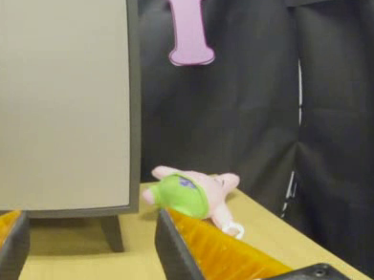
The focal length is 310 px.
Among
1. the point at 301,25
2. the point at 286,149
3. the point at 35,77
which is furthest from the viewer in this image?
the point at 286,149

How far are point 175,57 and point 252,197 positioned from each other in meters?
0.703

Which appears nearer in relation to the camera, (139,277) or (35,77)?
(35,77)

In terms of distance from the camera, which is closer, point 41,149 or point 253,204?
point 41,149

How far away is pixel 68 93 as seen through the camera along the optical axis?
1.332 feet

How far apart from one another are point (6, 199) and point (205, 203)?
0.411 meters

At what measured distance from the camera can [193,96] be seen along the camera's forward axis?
102.5 cm

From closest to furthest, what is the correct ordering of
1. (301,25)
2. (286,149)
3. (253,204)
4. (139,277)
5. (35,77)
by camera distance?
(35,77)
(139,277)
(253,204)
(301,25)
(286,149)

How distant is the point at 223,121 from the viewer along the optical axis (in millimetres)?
1089

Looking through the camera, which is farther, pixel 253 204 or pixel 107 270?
pixel 253 204

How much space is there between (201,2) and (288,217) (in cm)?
107.6

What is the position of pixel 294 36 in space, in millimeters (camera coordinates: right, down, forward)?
(444, -418, 1083)

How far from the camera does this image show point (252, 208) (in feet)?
2.514

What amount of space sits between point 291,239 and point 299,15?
86.7 cm

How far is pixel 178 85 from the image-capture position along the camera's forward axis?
0.997 meters

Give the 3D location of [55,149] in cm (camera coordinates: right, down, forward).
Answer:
(-19.0, 1.9, 42.0)

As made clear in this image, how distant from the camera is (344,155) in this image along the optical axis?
1017mm

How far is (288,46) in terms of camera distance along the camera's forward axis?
3.561ft

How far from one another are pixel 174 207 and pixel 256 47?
0.714 metres

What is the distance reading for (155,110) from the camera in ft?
3.254

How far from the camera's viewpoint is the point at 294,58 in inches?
43.55

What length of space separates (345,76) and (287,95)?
26.3cm

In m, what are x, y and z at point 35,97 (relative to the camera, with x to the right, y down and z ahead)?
(-0.210, -0.065, 0.388)
